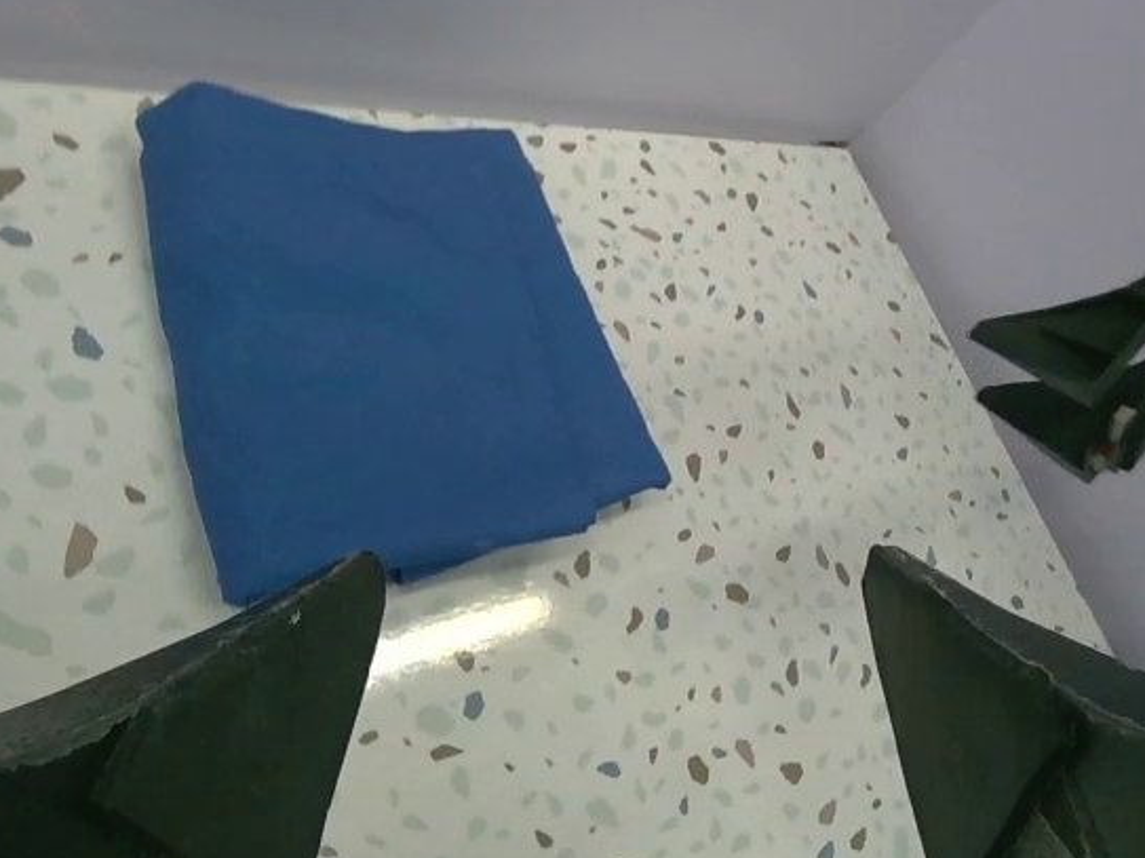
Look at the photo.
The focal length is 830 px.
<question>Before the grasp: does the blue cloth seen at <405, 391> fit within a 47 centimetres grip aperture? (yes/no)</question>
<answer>Yes</answer>
